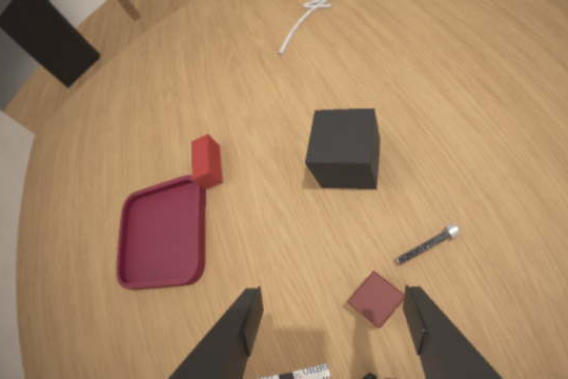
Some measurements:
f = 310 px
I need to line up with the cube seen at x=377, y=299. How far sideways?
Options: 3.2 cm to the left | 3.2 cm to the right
3.2 cm to the right
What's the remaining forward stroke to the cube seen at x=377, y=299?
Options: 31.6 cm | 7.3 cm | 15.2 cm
7.3 cm
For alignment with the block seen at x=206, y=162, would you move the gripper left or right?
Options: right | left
left
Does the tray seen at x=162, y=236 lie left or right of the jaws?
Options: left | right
left
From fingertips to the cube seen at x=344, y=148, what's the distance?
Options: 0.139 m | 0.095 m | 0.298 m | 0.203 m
0.139 m
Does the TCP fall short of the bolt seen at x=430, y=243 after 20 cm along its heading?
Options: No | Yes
No
